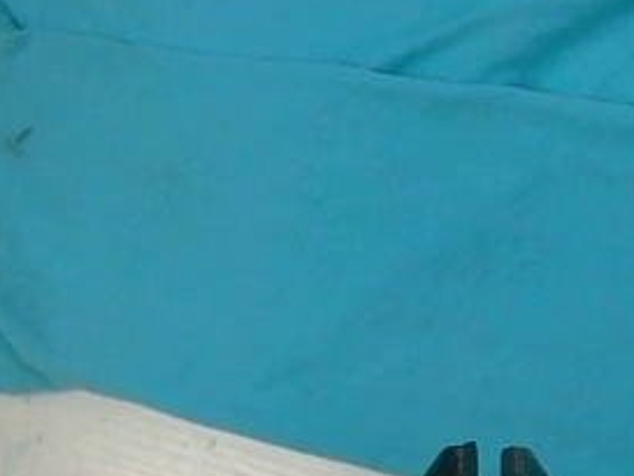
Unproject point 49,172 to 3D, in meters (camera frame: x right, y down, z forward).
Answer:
(-0.097, -0.023, 0.371)

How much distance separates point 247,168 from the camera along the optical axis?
342 millimetres

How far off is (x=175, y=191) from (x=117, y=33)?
0.215ft

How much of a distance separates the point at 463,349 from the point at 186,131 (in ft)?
0.425

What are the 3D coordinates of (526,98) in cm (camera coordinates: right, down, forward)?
(7.0, -4.7, 30.8)

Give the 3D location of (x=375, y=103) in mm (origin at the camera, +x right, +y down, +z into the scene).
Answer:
(21, -46, 327)

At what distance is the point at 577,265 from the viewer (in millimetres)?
295

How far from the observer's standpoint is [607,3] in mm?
303

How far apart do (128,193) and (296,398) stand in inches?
3.89

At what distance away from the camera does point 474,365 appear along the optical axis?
0.303 meters

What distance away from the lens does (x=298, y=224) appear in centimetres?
33.2

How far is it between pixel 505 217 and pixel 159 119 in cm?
13.4

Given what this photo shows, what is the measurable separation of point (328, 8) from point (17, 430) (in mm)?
198

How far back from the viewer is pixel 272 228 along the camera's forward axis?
13.20 inches

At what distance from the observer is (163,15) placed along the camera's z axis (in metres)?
0.364

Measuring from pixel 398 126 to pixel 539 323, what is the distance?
84 mm

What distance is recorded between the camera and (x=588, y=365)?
0.290 metres

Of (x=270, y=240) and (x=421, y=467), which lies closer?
(x=421, y=467)

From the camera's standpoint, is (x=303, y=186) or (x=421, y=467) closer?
(x=421, y=467)

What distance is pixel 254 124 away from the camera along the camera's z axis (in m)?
0.343
